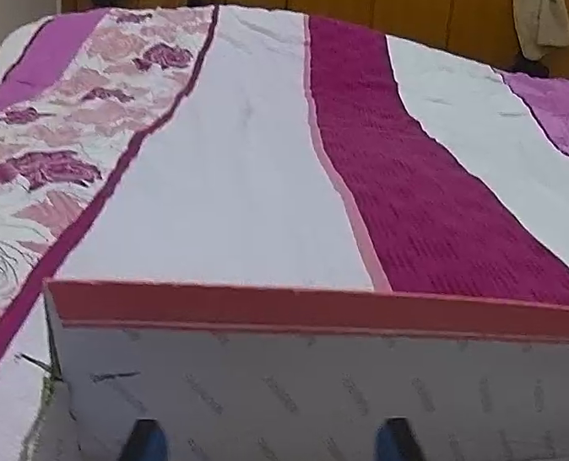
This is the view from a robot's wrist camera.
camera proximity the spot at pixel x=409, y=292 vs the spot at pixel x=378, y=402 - the spot at pixel x=378, y=402
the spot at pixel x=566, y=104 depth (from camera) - 99 cm
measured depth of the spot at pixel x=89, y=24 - 102 cm
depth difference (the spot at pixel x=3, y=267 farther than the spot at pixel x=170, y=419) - 11 cm
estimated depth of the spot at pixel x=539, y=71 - 229 cm
